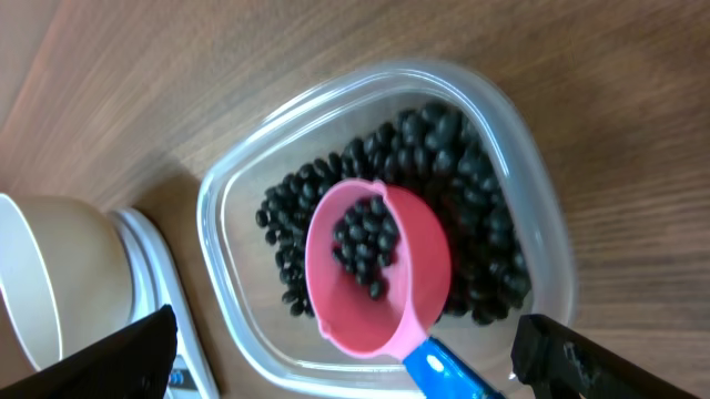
- Left or right: which way must the jaws travel to line up with the scale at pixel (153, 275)?
- Relative to the end effector, the scale falls on the left.
- Question for the scene: gripper goes 4 inches ahead in its facing direction — is the scale still beyond it? Answer yes or no.
- Yes.
- Homework: in the wrist camera image, how far above or below the gripper axis is the bowl at pixel (338, 111)?
- In the wrist camera image, the vertical offset of the bowl at pixel (338, 111) from the gripper's pointing line is 1.8 inches up.
- How far ahead of the fingertips, along the gripper's axis, is the bowl at pixel (338, 111)?
- Along where the gripper points, the separation between its tips and the bowl at pixel (338, 111) is 2.5 inches.
- Current distance from fingertips to the scoop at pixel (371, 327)?
- From the end effector fingertips to the scoop it is 3.0 inches.
